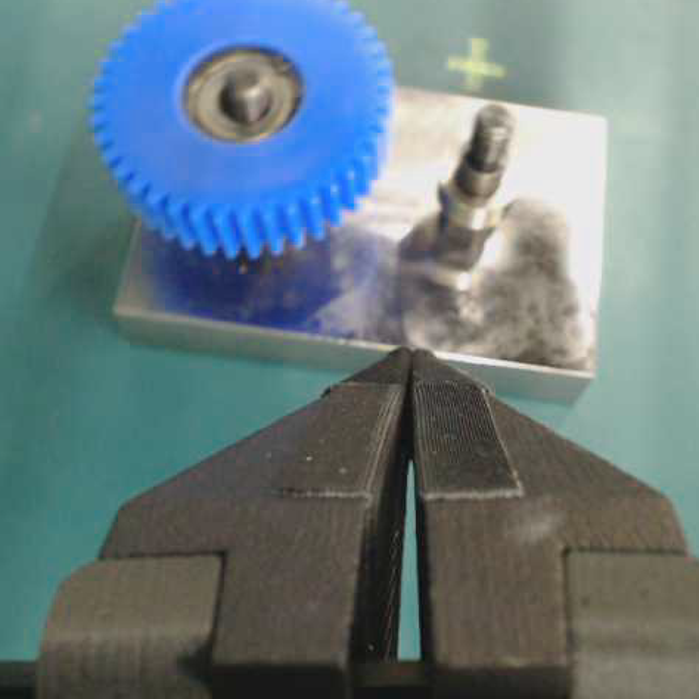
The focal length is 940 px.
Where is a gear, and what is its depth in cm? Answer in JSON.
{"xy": [244, 102], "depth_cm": 25.3}
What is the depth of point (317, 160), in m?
0.247
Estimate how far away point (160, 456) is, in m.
0.285
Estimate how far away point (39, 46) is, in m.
0.342
